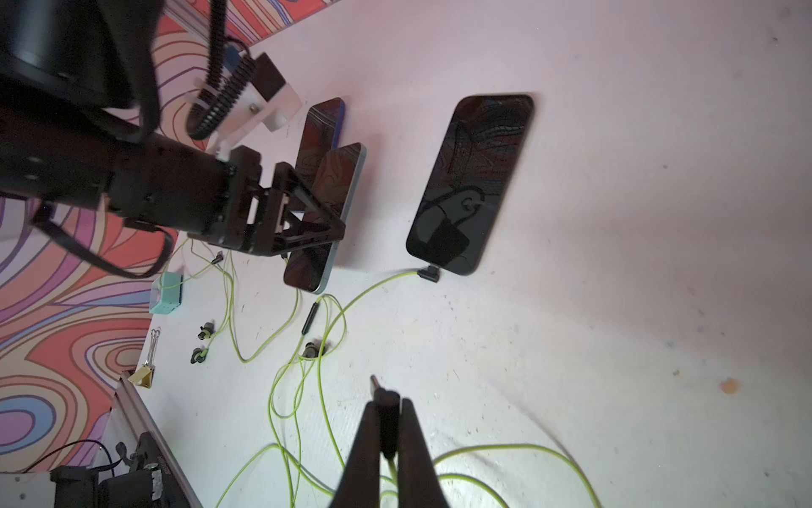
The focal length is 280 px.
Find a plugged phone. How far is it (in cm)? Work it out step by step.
Location: (473, 184)
Endpoints: (437, 267), (501, 94)
Span in pixels = √((501 − 437)² + (267 − 94)²) = 184 px
Real span ≈ 15.4 cm
Distance from the camera = focal length × real span / span in pixels = 280 × 15.4 / 184 = 23.4 cm
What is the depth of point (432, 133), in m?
0.29
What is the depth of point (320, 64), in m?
0.45
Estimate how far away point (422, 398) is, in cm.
23.7
